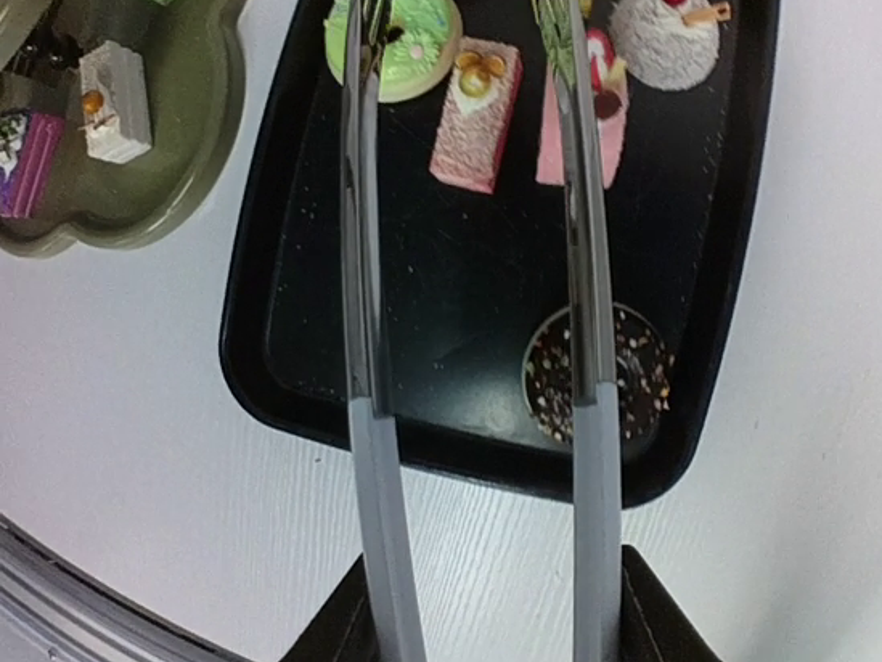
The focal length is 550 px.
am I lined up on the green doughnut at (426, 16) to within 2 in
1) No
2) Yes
1)
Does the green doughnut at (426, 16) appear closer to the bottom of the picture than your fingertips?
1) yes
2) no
2)
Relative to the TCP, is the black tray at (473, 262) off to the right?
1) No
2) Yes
1)
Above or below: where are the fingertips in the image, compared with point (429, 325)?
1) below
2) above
1)
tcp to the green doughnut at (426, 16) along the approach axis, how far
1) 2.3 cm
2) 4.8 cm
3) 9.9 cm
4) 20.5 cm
4)
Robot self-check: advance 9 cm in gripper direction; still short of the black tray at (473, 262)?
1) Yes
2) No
1)
